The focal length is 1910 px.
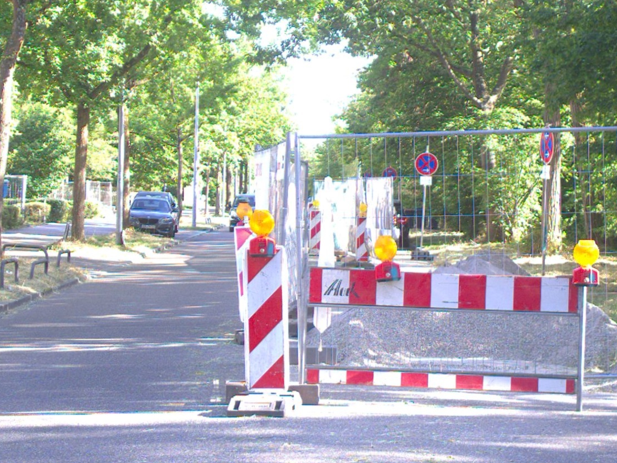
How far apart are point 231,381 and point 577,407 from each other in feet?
10.4

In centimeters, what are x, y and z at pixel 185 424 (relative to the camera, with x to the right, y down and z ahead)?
(-84, 131, 1308)

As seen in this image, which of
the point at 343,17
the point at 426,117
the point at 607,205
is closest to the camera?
the point at 607,205

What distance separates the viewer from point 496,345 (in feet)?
61.9

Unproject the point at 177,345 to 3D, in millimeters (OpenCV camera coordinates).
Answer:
(-1375, 1186, 20049)

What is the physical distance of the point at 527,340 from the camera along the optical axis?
1891 centimetres

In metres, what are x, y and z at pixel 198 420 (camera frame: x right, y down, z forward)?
(-0.77, 1.31, 13.34)

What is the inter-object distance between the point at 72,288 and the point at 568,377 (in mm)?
16223

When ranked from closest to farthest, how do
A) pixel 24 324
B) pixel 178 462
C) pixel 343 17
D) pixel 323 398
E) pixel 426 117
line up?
pixel 178 462 → pixel 323 398 → pixel 24 324 → pixel 343 17 → pixel 426 117

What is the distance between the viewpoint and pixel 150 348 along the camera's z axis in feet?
65.4

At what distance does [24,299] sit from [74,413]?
540 inches

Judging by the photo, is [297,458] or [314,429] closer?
[297,458]

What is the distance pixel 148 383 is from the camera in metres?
16.2

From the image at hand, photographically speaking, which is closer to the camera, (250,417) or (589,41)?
(250,417)

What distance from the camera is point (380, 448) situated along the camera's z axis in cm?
1183

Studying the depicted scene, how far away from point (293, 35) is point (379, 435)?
38.0 meters

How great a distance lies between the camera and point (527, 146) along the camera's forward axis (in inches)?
2000

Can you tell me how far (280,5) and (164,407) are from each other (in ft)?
115

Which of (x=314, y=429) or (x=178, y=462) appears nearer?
(x=178, y=462)

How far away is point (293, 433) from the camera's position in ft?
41.0

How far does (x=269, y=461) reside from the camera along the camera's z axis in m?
11.1

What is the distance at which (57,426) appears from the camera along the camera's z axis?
13.1m

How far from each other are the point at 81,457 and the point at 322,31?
38.1m
